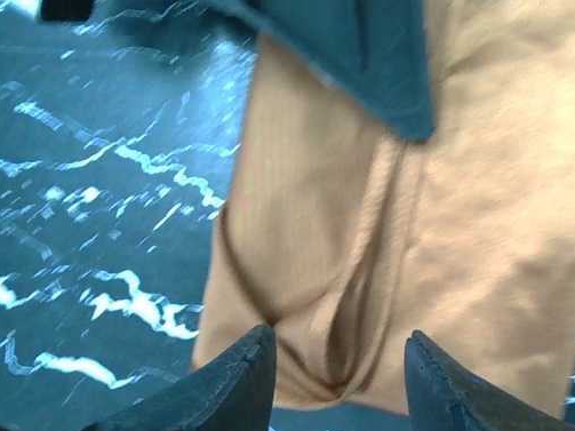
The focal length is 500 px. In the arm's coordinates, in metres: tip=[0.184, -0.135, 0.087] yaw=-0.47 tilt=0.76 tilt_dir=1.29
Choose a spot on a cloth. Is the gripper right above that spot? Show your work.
Cloth: at (389, 236)
Spot straight below the gripper: (367, 298)
Offset right in the image ≈ 0.009 m
Offset up in the image ≈ 0.027 m
Image right, in the arm's axes = (cos(yaw), sin(yaw)) = (cos(-0.47), sin(-0.47)) = (0.892, -0.453)
Image up, in the arm's axes = (-sin(yaw), cos(yaw)) = (0.453, 0.892)
Move = offset right × image right + offset up × image up = 0.009 × (0.892, -0.453) + 0.027 × (0.453, 0.892) = (0.020, 0.020) m
Goal = tip + move = (0.184, -0.135) + (0.020, 0.020) = (0.204, -0.115) m
Distance to move = √(0.020² + 0.020²) = 0.028 m
Lined up (within 0.02 m)? 0.028 ≥ 0.02, so no
